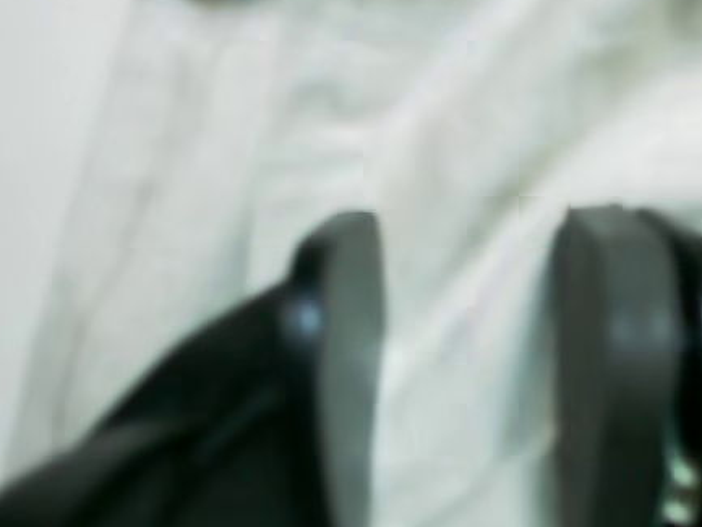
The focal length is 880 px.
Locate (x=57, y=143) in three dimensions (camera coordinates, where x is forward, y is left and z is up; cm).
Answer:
(12.6, 3.8, 1.6)

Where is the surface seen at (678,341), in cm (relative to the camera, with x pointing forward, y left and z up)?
(8.4, -3.3, -0.8)

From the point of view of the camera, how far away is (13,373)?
124 mm

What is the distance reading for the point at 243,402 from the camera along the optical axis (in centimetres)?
8.5

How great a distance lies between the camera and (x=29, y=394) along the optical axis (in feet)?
0.402

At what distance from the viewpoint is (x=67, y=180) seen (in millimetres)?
124

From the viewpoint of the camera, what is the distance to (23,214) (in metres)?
0.127

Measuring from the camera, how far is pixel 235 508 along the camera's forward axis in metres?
0.086

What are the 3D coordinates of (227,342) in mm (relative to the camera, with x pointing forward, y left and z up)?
(92, 12, -8)

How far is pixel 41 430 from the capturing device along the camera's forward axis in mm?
121

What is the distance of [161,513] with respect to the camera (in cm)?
7.5

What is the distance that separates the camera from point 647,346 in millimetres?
83
